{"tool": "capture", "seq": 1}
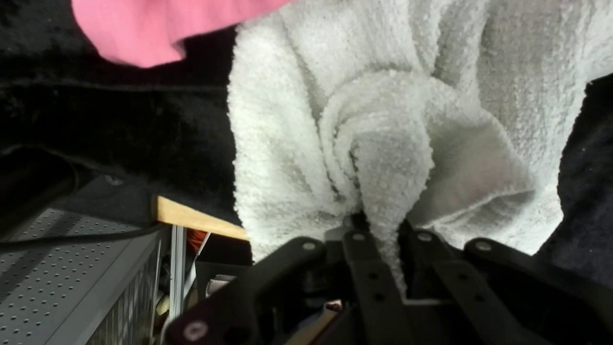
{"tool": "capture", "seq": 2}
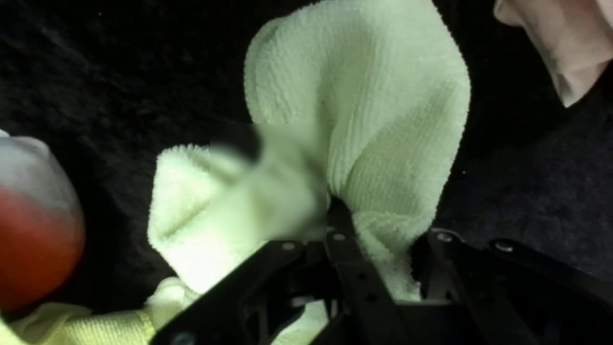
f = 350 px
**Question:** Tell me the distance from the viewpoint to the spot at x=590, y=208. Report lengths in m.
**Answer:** 0.177 meters

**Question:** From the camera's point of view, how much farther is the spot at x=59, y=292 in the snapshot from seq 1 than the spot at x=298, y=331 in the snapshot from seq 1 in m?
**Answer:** 0.669 meters

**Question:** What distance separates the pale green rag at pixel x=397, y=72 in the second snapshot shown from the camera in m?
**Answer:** 0.128 meters

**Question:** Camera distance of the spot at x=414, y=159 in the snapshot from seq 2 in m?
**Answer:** 0.133 meters

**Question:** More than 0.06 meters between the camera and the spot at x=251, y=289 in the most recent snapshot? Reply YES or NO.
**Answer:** YES

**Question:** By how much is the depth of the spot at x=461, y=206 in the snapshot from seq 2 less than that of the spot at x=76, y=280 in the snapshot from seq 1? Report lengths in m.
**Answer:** 0.646 meters

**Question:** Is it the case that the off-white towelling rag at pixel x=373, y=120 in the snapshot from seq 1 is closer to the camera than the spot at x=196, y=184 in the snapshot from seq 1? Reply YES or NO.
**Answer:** YES

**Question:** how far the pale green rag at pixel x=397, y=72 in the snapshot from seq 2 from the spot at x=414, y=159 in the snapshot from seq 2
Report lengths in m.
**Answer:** 0.033 meters

